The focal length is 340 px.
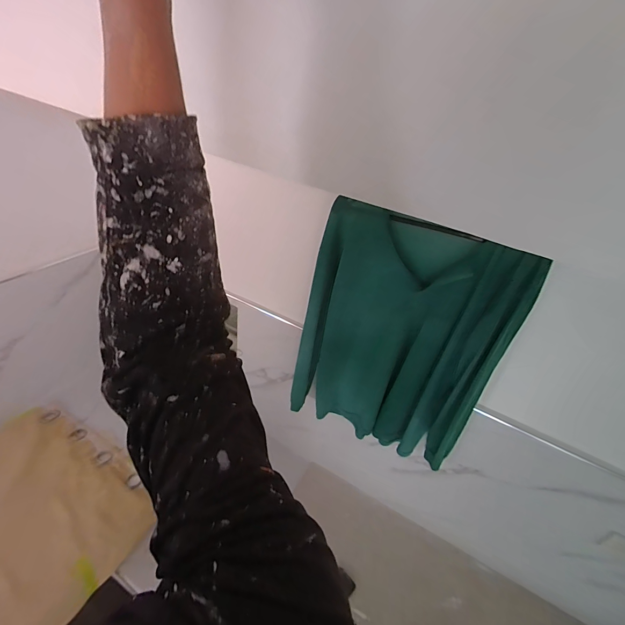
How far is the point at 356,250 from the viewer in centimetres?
76.9

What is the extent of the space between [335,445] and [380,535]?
324 millimetres

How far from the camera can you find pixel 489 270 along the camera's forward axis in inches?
26.02

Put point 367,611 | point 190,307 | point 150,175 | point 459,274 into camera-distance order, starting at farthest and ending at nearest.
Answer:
1. point 367,611
2. point 459,274
3. point 190,307
4. point 150,175

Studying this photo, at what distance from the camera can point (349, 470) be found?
1.23 metres

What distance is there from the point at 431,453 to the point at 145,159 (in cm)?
103.2

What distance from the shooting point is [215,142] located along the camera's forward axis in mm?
373

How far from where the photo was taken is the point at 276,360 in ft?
3.92

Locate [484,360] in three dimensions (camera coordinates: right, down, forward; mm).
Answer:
(381, 106, 755)

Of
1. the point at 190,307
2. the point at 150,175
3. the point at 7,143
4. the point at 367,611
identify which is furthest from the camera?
the point at 367,611

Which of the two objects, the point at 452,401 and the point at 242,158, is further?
the point at 452,401

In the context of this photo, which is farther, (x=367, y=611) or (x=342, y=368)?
(x=367, y=611)

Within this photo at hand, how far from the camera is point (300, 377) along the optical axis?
100.7 cm

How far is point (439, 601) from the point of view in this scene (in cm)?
110.9

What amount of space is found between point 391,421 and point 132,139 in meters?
0.94

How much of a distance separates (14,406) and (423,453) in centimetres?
138.9

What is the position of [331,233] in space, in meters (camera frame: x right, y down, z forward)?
(0.043, -0.177, 0.769)

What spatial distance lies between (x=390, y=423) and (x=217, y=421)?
33.58 inches

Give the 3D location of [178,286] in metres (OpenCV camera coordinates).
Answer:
(-0.098, -0.019, 0.251)

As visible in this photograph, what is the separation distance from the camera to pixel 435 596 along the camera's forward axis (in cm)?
111.5

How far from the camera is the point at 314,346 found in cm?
95.0

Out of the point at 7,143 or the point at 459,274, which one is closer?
the point at 459,274

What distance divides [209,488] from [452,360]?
718 millimetres
